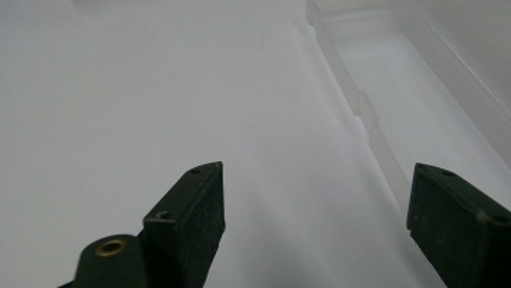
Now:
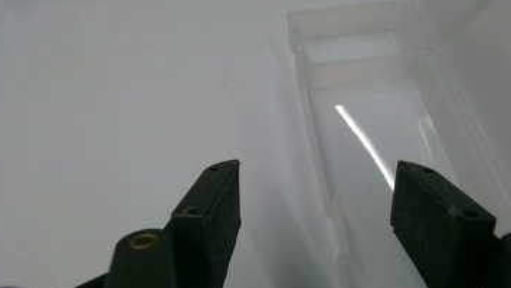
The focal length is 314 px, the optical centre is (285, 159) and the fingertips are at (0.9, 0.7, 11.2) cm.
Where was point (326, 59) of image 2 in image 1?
[337, 19]
